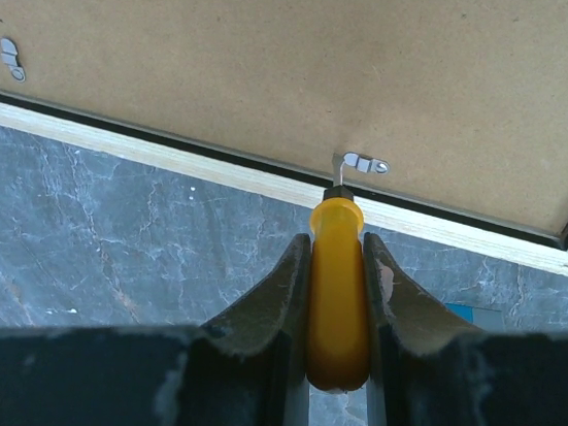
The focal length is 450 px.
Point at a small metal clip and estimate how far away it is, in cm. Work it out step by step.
Location: (8, 47)
Edges: (4, 37), (18, 80)
Apparent span = sqrt((18 - 4)**2 + (80 - 37)**2) = 45 px
True span ~ 2.2 cm
Depth = focal length * true span / apparent span = 450 * 2.2 / 45 = 22.0 cm
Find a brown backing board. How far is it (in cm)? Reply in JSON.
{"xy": [464, 58], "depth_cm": 18.5}
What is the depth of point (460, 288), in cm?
27.1
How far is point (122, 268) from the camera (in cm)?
31.6
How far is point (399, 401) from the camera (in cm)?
5.7
